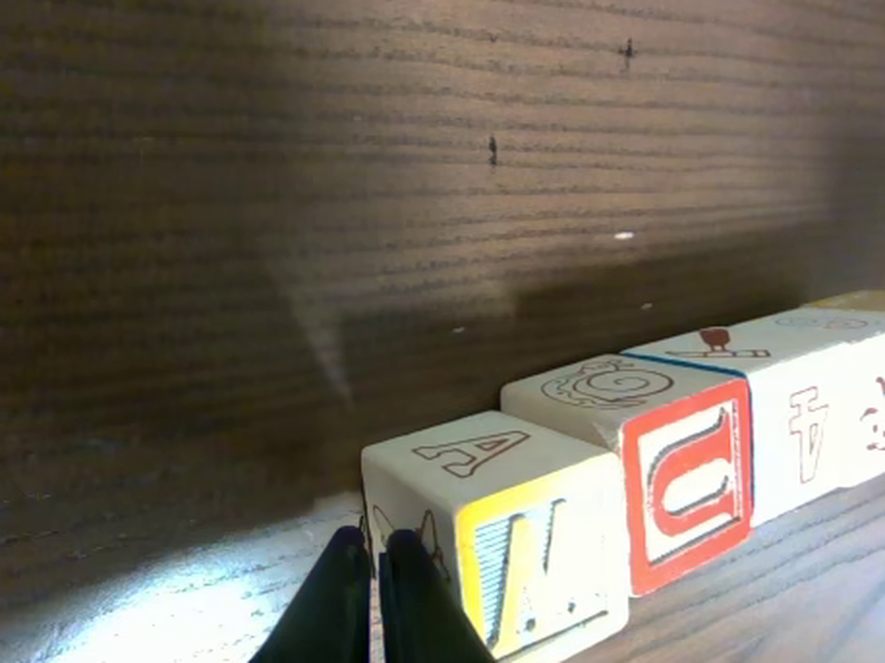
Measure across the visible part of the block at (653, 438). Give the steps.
True size ≈ 4.1 cm
Edge pixels: (596, 357), (732, 548)
Size in the image = √((732 - 596)² + (548 - 357)²) = 234 px
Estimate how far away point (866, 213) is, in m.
0.183
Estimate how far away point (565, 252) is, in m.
0.126
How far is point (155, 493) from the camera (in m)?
0.094
